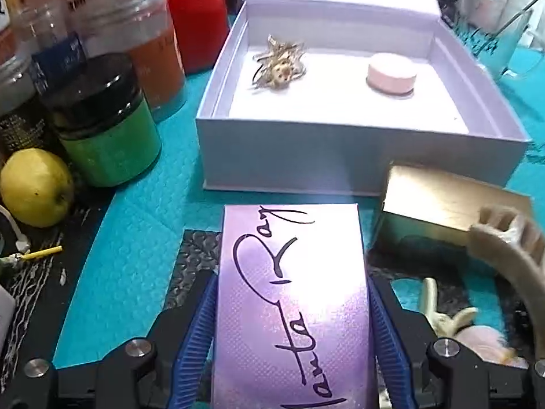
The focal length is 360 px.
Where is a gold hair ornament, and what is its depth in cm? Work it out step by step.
Pixel: (281, 68)
Edges: (276, 89), (283, 41)
Span in pixels = √((283 - 276)² + (89 - 41)²) = 49 px
Actual span ≈ 4.4 cm
Depth = focal length · actual span / span in pixels = 360 · 4.4 / 49 = 32.3 cm
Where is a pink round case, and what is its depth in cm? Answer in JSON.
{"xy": [391, 76], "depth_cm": 30.8}
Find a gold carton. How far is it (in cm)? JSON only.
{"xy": [441, 207], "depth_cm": 18.5}
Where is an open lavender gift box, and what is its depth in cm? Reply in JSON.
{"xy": [348, 154], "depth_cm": 21.3}
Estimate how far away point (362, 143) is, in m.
0.21
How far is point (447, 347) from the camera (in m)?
0.07
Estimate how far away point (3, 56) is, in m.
0.17
